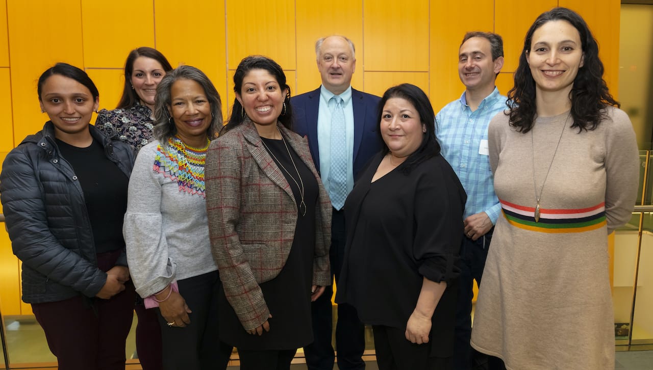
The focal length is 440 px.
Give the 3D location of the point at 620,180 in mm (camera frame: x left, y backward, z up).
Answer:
(-1098, -1630, 16)

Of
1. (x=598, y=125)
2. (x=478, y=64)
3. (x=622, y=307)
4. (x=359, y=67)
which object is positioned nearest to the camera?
(x=598, y=125)

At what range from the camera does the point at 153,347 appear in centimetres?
224

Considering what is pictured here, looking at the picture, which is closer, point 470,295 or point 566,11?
point 566,11

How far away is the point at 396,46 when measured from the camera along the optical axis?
529 centimetres

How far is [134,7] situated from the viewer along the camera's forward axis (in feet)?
16.4

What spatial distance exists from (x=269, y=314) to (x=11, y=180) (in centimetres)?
121

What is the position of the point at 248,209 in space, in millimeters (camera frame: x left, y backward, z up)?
(315, -1769, -98)

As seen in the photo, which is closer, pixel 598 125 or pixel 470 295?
pixel 598 125

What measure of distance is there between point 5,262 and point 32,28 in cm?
341

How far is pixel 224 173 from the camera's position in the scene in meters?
1.71

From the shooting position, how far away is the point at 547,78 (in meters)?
1.66

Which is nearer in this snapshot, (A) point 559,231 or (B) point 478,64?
(A) point 559,231

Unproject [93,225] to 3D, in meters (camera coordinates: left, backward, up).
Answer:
(1.04, -1.94, -0.18)

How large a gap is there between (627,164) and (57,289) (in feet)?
7.70

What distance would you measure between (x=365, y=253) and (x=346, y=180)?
2.81ft

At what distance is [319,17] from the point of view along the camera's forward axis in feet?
17.0

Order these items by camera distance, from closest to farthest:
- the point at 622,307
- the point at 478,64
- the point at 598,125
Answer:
the point at 598,125
the point at 478,64
the point at 622,307

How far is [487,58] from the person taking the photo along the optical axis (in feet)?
8.09

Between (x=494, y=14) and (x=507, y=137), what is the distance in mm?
4150

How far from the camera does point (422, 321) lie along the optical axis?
5.71 feet

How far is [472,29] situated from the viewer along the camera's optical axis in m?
5.38

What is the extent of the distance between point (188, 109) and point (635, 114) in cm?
761
